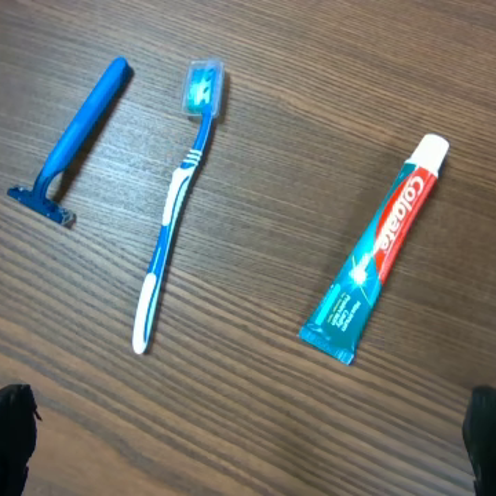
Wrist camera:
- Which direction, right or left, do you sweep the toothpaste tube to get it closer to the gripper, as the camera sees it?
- left
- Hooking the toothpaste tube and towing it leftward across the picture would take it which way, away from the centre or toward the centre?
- toward the centre
